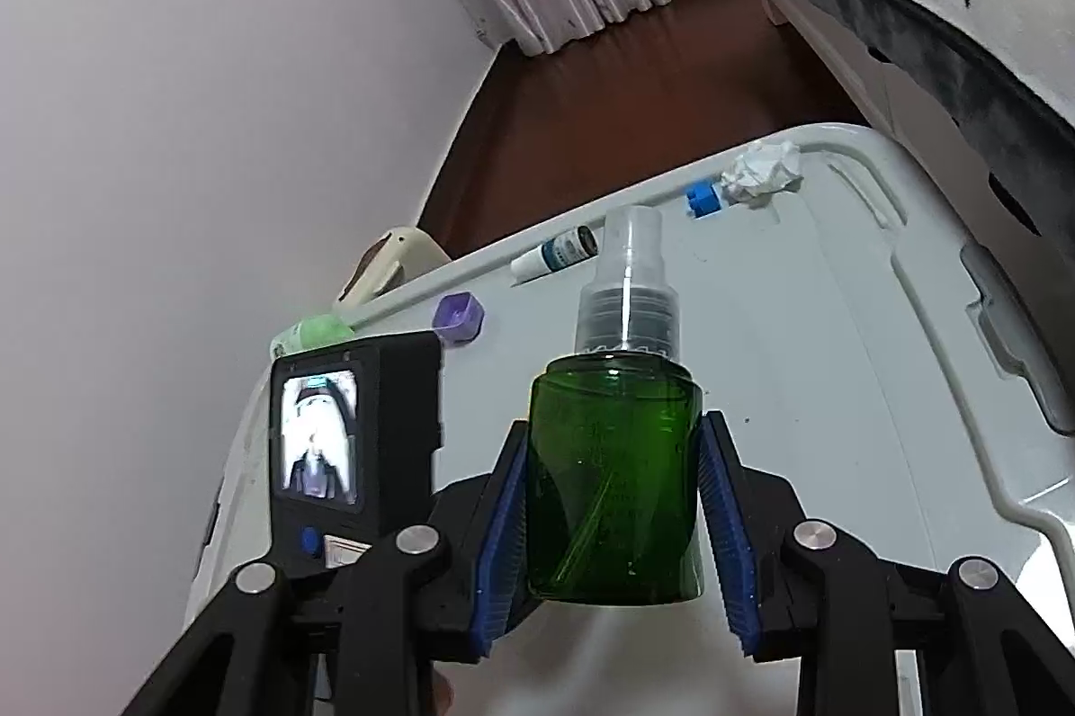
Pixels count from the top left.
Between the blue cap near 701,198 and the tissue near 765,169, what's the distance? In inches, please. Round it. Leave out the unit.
2

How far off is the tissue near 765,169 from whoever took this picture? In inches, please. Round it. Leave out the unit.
13

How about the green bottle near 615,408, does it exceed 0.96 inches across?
yes

